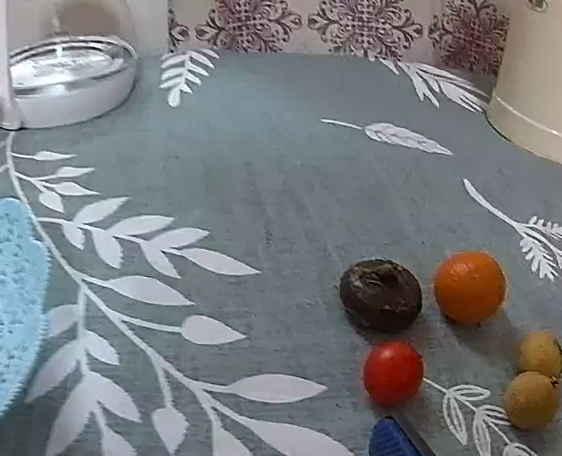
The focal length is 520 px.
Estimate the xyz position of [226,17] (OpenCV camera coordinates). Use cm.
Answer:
(-5.5, -25.1, 58.0)

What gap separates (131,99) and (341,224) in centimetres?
25.0

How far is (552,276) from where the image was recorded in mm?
302

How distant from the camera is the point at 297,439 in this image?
197 millimetres

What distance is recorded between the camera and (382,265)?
0.840 feet

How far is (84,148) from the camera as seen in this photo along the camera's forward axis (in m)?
0.370

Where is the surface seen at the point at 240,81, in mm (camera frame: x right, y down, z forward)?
(-35, -145, 498)

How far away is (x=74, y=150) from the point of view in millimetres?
366

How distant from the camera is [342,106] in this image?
0.469 meters

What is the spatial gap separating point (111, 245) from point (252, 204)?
0.307 feet

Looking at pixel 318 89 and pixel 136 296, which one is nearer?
pixel 136 296

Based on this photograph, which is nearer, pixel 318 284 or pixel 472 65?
pixel 318 284

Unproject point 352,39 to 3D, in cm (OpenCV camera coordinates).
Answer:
(10.1, -24.4, 64.1)

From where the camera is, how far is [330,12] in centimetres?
62.1

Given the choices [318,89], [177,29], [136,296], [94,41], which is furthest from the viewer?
[177,29]

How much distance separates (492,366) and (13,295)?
9.22 inches

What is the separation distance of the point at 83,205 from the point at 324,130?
0.207 meters

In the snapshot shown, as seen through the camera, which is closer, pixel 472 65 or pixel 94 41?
pixel 94 41

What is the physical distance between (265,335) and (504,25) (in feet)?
2.056

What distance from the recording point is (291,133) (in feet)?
1.351

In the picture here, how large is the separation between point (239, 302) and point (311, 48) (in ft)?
1.569

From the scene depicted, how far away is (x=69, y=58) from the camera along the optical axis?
428 millimetres

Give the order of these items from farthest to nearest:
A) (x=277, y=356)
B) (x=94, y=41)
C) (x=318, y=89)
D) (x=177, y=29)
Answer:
(x=177, y=29)
(x=318, y=89)
(x=94, y=41)
(x=277, y=356)
